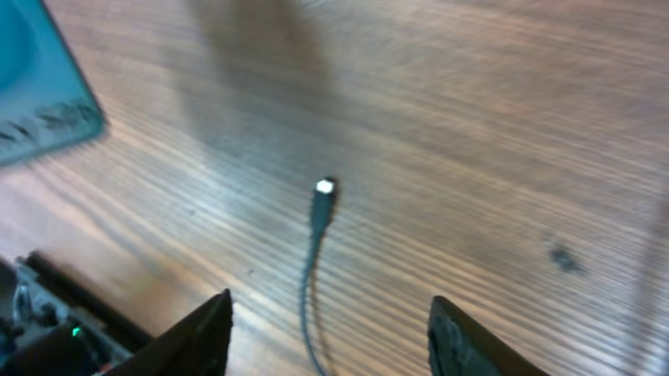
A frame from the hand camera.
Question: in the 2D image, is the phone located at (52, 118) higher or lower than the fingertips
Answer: higher

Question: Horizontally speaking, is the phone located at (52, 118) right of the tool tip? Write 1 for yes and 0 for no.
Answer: 0

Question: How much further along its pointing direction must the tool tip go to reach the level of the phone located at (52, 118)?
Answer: 6.3 centimeters

